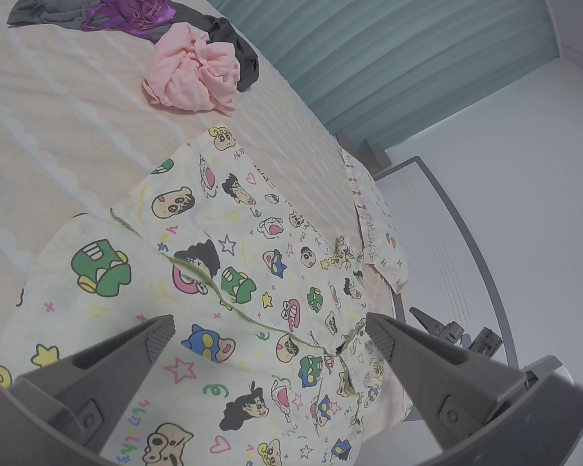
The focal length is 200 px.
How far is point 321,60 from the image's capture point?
109.0cm

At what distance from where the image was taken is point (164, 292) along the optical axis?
0.156 metres

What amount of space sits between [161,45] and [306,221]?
15.95 inches

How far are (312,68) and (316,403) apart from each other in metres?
1.633

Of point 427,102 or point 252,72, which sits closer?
point 252,72

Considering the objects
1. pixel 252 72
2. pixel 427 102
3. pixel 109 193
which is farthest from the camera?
pixel 427 102

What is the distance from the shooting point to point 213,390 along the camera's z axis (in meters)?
0.154

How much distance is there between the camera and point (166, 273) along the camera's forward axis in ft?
0.535

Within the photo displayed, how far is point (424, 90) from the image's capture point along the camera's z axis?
3.864ft

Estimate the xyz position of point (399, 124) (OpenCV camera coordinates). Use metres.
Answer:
(0.898, -0.861, 1.433)

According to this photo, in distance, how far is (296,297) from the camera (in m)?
0.315

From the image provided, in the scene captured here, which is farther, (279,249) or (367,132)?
(367,132)

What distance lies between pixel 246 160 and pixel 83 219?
0.265 m

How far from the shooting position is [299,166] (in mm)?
548

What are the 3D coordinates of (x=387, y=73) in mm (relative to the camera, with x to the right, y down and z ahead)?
(708, -1101, 1121)

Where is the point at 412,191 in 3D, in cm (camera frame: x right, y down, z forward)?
(77.5, -25.4, 118.9)

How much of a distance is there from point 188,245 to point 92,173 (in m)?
0.122

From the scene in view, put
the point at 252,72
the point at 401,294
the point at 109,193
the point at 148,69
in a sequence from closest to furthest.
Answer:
the point at 109,193
the point at 148,69
the point at 252,72
the point at 401,294

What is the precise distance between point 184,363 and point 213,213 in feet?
0.557

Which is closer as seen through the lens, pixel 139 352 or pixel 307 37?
pixel 139 352

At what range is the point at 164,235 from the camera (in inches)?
7.03

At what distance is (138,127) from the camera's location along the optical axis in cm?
18.7

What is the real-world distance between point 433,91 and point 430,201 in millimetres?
921
